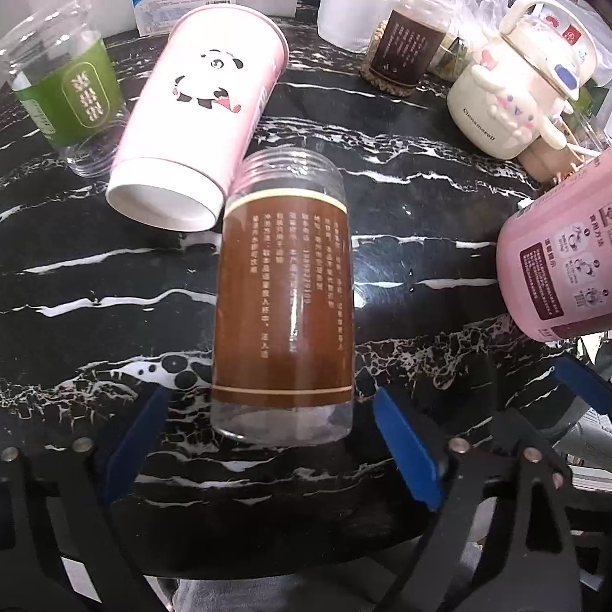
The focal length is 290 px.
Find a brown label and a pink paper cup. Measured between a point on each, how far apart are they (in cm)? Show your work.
Brown label: pixel (284, 313), depth ≈ 9.8 cm
Pink paper cup: pixel (197, 111), depth ≈ 10.8 cm
Offset in the image plane ≈ 9.8 cm
Depth offset = 10.8 − 9.8 = 1.0 cm
Total distance = √(offset in the image plane² + depth offset²) = √(9.8² + 1.0²) = 9.9 cm
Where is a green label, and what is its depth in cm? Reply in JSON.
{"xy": [75, 100], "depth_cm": 10.0}
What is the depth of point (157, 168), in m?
0.106
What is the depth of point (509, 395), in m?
0.159
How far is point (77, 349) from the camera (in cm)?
14.2
